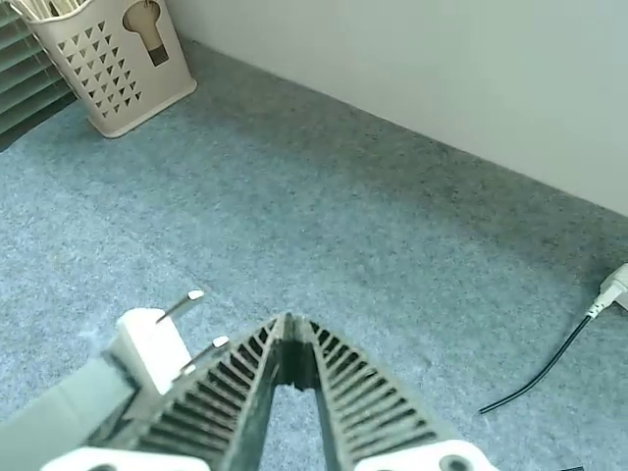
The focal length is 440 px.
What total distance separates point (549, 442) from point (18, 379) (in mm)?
448

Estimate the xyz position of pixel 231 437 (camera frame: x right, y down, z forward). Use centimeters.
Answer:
(-1.8, 3.9, 8.6)

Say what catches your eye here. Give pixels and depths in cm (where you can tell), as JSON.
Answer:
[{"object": "black cord", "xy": [546, 369]}, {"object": "white plug", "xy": [616, 286]}, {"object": "beige perforated basket", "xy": [114, 59], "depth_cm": 51.0}]

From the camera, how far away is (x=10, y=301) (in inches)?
17.37

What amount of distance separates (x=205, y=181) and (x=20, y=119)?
29.8cm

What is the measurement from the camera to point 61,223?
0.496 metres

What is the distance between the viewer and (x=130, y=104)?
559mm

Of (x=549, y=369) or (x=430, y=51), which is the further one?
(x=430, y=51)

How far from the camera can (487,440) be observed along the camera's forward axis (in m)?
0.340

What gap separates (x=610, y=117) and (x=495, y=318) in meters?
0.198

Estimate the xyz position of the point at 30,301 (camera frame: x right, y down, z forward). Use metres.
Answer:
(-0.291, 0.065, 0.439)

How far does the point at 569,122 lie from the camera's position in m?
0.404

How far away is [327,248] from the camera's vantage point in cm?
44.9

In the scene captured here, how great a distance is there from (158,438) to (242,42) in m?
0.610

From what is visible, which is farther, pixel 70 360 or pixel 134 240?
pixel 134 240

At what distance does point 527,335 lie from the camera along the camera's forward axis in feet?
1.257

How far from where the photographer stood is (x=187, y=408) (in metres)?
0.090

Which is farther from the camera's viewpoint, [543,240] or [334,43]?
[334,43]
